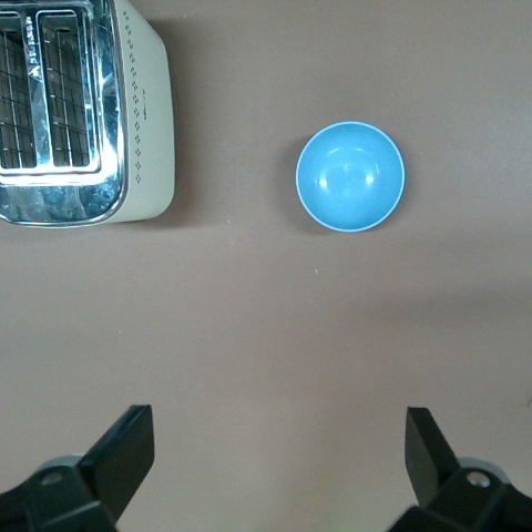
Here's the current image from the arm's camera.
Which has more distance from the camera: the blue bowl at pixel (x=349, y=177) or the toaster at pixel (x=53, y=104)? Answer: the blue bowl
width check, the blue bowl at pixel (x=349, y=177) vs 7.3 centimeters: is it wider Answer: yes
